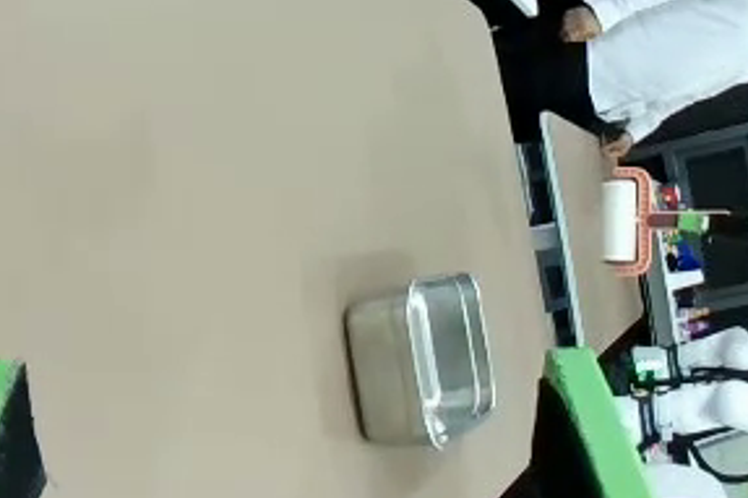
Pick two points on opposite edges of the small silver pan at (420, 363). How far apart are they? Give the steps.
Actual span ~ 11.6 cm
Edge pixels: (408, 286), (432, 446)
Span in pixels = sqrt((432 - 408)**2 + (446 - 286)**2) = 162 px
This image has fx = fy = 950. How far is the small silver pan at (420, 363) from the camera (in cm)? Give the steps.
Distance from the camera = focal length * actual span / span in pixels = 950 * 11.6 / 162 = 68.0 cm
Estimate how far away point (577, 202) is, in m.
2.320
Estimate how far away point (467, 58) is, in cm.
115.7
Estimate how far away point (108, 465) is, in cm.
42.0
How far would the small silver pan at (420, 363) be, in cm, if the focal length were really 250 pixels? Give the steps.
Distance from the camera = focal length * actual span / span in pixels = 250 * 11.6 / 162 = 17.9 cm
